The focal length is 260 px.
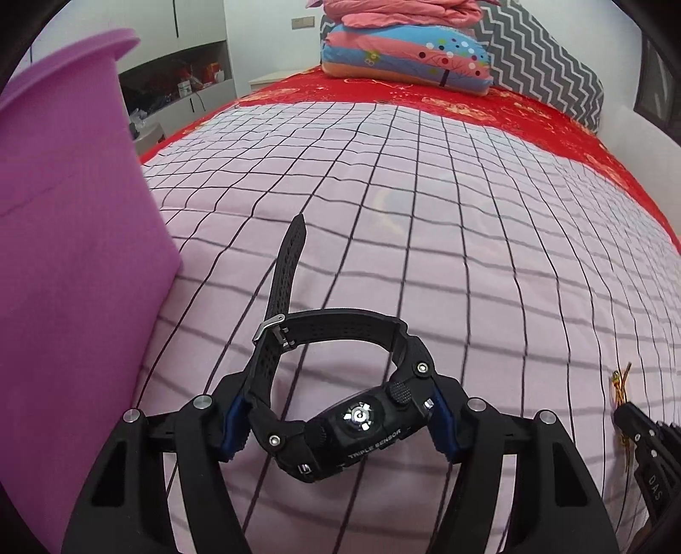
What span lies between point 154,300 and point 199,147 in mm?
334

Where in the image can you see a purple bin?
(68,239)

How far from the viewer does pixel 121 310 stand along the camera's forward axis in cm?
11.4

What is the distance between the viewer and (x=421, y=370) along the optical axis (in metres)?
0.081

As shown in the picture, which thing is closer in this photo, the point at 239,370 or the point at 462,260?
the point at 239,370

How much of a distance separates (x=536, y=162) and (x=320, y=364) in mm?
494

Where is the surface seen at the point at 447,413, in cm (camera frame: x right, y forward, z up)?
(3.4, 7.1, -4.1)

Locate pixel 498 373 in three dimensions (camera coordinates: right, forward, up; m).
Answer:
(0.098, 0.135, -0.055)

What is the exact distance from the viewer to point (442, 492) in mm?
96

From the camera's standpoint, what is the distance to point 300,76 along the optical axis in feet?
2.790

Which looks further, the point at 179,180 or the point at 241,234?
the point at 179,180

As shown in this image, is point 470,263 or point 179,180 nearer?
point 470,263

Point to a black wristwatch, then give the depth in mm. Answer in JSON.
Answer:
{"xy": [340, 408], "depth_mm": 67}

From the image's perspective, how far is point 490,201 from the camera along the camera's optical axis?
0.791ft

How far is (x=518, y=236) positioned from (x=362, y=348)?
0.188m

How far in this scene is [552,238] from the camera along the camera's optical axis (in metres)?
0.209

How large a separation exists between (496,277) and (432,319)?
7.0cm

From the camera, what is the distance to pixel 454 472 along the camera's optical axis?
0.337 feet

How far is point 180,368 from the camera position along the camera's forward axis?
0.439ft
